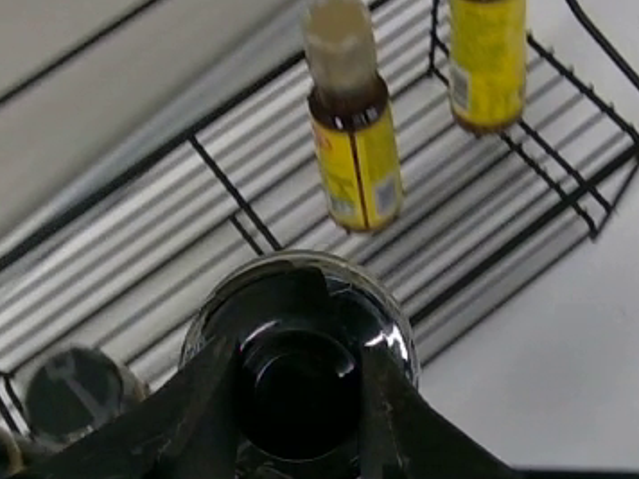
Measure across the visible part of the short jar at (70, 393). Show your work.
Physical size ≈ 4.2 cm
Edges: (26, 417), (123, 366)
Size in pixels = √((123 − 26)² + (417 − 366)²) = 110 px
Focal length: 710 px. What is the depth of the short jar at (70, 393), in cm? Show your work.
Distance = focal length × physical size ÷ size in pixels = 710 × 4.2 ÷ 110 = 27.1 cm
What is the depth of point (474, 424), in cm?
50.4
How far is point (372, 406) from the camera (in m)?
0.11
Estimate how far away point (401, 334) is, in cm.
16.4
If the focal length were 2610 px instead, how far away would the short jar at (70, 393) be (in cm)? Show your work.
Distance = focal length × physical size ÷ size in pixels = 2610 × 4.2 ÷ 110 = 99.7 cm
